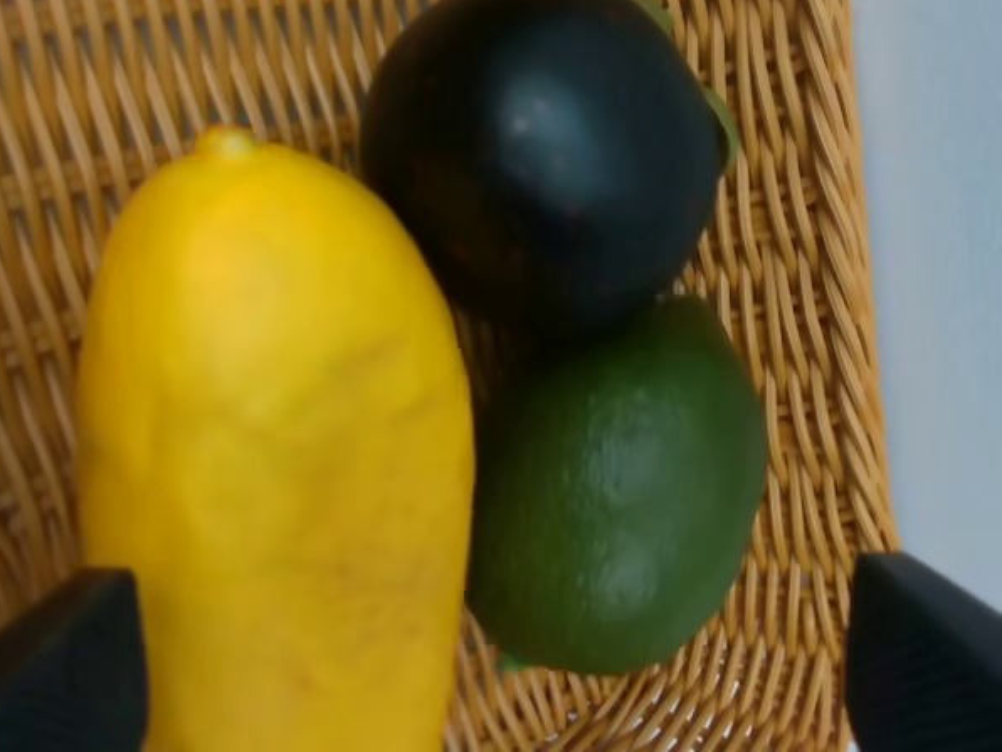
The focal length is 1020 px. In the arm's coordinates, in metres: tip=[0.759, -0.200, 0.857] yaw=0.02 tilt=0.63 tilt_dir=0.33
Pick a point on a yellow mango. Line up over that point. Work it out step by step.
Yellow mango: at (271, 450)
Spot straight below the gripper: (367, 533)
Offset right in the image ≈ -0.014 m
Offset up in the image ≈ 0.014 m
Image right, in the arm's axes = (cos(yaw), sin(yaw)) = (cos(0.02), sin(0.02)) = (1.000, 0.020)
Image up, in the arm's axes = (-sin(yaw), cos(yaw)) = (-0.020, 1.000)
Move = offset right * image right + offset up * image up = -0.014 * (1.000, 0.020) + 0.014 * (-0.020, 1.000) = (-0.014, 0.014) m
Target = tip + move = (0.759, -0.200) + (-0.014, 0.014) = (0.745, -0.186) m
Distance to move = sqrt((-0.014)^2 + 0.014^2) = 0.01980 m
Already lined up (within 0.02 m)? 0.01980 < 0.02, so yes
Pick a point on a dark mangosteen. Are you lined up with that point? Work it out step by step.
Dark mangosteen: at (540, 130)
Spot straight below the gripper: (367, 533)
Offset right in the image ≈ 0.028 m
Offset up in the image ≈ 0.054 m
Image right, in the arm's axes = (cos(yaw), sin(yaw)) = (cos(0.02), sin(0.02)) = (1.000, 0.020)
Image up, in the arm's axes = (-sin(yaw), cos(yaw)) = (-0.020, 1.000)
Move = offset right * image right + offset up * image up = 0.028 * (1.000, 0.020) + 0.054 * (-0.020, 1.000) = (0.027, 0.055) m
Target = tip + move = (0.759, -0.200) + (0.027, 0.055) = (0.786, -0.145) m
Distance to move = sqrt(0.027^2 + 0.055^2) = 0.061 m
Lined up (within 0.02 m)? 0.061 >= 0.02, so no
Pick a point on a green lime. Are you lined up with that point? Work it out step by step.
Green lime: at (619, 483)
Spot straight below the gripper: (367, 533)
Offset right in the image ≈ 0.053 m
Offset up in the image ≈ -0.005 m, after correcting for the viewing angle (in raw pixels, the point is above the landing spot)
Image right, in the arm's axes = (cos(yaw), sin(yaw)) = (cos(0.02), sin(0.02)) = (1.000, 0.020)
Image up, in the arm's axes = (-sin(yaw), cos(yaw)) = (-0.020, 1.000)
Move = offset right * image right + offset up * image up = 0.053 * (1.000, 0.020) + (-0.005) * (-0.020, 1.000) = (0.053, -0.004) m
Target = tip + move = (0.759, -0.200) + (0.053, -0.004) = (0.812, -0.204) m
Distance to move = sqrt(0.053^2 + (-0.004)^2) = 0.053 m
Lined up (within 0.02 m)? 0.053 >= 0.02, so no
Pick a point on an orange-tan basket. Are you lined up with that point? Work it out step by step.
Orange-tan basket: at (61, 79)
Spot straight below the gripper: (367, 533)
Offset right in the image ≈ -0.020 m
Offset up in the image ≈ 0.061 m
Image right, in the arm's axes = (cos(yaw), sin(yaw)) = (cos(0.02), sin(0.02)) = (1.000, 0.020)
Image up, in the arm's axes = (-sin(yaw), cos(yaw)) = (-0.020, 1.000)
Move = offset right * image right + offset up * image up = -0.020 * (1.000, 0.020) + 0.061 * (-0.020, 1.000) = (-0.021, 0.061) m
Target = tip + move = (0.759, -0.200) + (-0.021, 0.061) = (0.738, -0.139) m
Distance to move = sqrt((-0.021)^2 + 0.061^2) = 0.065 m
Lined up (within 0.02 m)? 0.065 >= 0.02, so no
